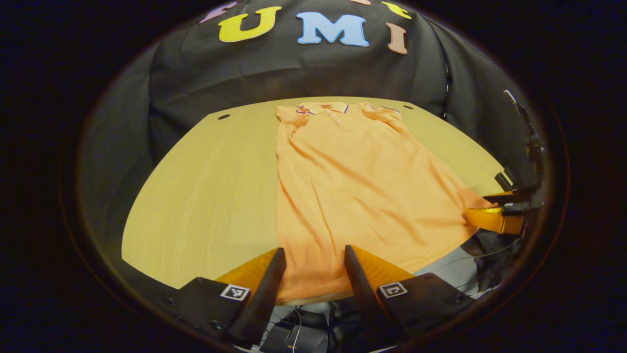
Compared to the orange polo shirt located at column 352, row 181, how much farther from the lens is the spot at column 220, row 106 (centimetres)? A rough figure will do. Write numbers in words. Forty-four centimetres
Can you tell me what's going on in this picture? A fisheye view shows a gripper in front of an orange garment laid out on a light wood-toned table, with colorful letters on a dark backdrop behind it.
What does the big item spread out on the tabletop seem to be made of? Fabric
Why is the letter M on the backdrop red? The letter M isn't red; it's light blue.
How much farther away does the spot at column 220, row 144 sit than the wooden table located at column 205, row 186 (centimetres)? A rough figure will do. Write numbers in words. Eleven centimetres
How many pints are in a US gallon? Eight pints
